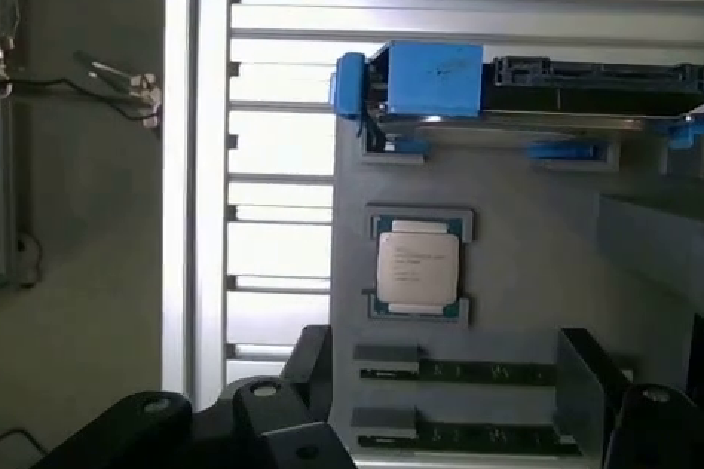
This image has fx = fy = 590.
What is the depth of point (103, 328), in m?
1.174
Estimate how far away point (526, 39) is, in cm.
31.8
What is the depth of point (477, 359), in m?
0.322
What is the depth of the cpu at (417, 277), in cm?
31.1
